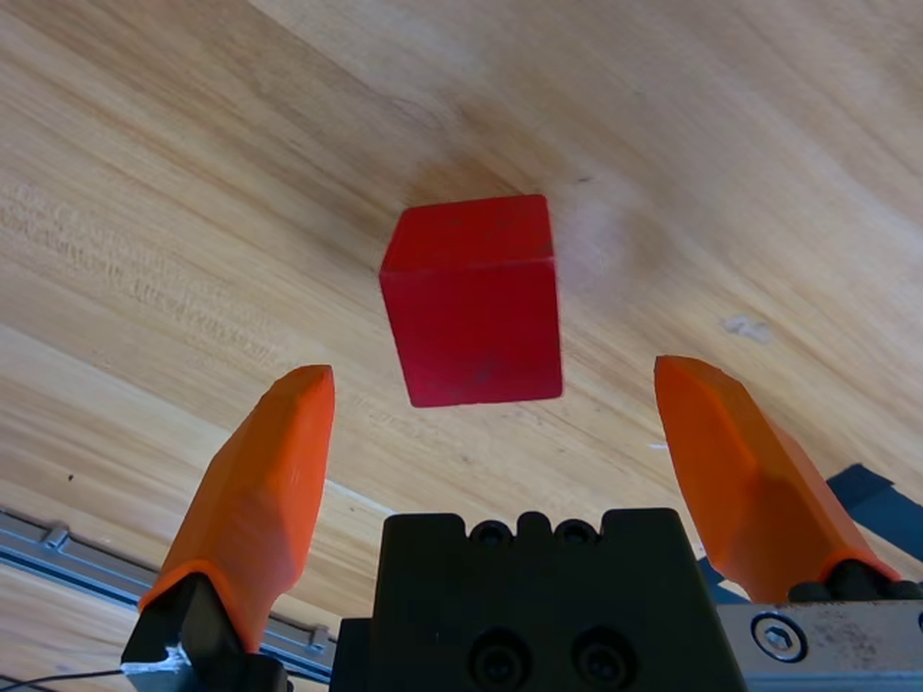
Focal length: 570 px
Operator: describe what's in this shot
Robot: A wrist-camera view of an open gripper with orange fingertips over a wooden surface, with a red block between and just beyond the fingers.
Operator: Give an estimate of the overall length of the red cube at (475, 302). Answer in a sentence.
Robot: Measured along its longest side, the red cube at (475, 302) is about 54 mm.
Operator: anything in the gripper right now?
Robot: No, it's empty
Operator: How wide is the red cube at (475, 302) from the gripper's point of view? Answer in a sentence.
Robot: The red cube at (475, 302) measures 38 mm across.
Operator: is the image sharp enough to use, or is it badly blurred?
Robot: Usable, only slightly soft
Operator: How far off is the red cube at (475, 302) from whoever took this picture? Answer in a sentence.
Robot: Relative to the camera, the red cube at (475, 302) sits at a depth of 127 mm.
